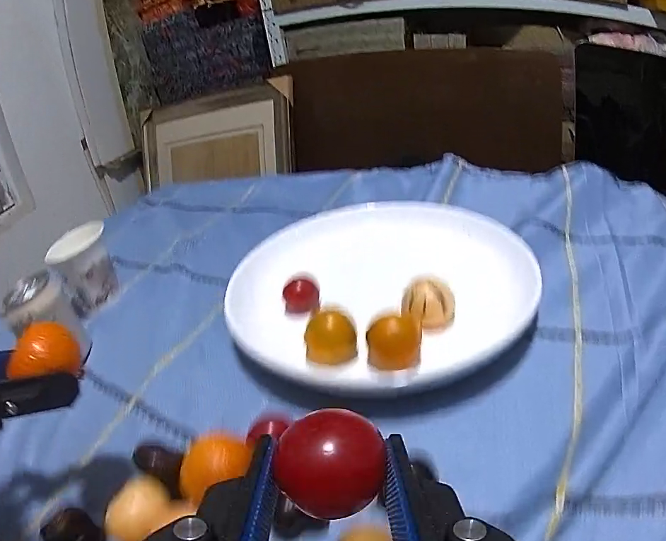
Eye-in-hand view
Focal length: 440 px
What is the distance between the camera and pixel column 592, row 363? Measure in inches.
I'd estimate 10.6 inches.

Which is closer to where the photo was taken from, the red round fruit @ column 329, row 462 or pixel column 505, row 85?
the red round fruit @ column 329, row 462

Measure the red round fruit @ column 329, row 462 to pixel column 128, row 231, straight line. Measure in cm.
They're about 61.9 centimeters apart.

